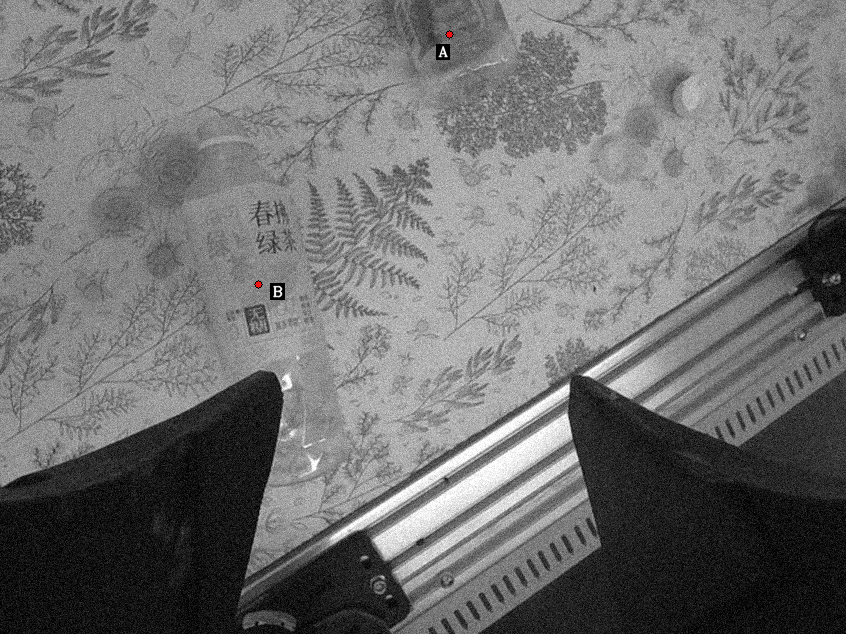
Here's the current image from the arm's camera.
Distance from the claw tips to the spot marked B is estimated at 16.4cm.
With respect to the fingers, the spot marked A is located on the right.
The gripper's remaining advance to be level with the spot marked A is 23.8cm.
